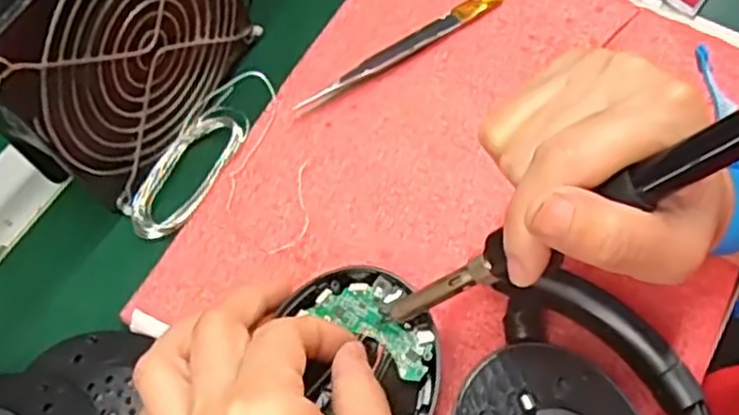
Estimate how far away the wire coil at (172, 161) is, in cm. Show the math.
Edge pixels: (227, 114), (140, 238)
Real size ≈ 7.2 cm
Size in pixels = sqrt((227 - 140)^2 + (238 - 114)^2) = 151 px
Focal length ≈ 730 px
Depth = focal length * real size / size in pixels = 730 * 7.2 / 151 = 34.8 cm
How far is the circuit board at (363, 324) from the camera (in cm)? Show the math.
Edge pixels: (319, 296), (427, 370)
Real size ≈ 5.3 cm
Size in pixels = sqrt((427 - 319)^2 + (370 - 296)^2) = 131 px
Depth = focal length * real size / size in pixels = 730 * 5.3 / 131 = 29.5 cm
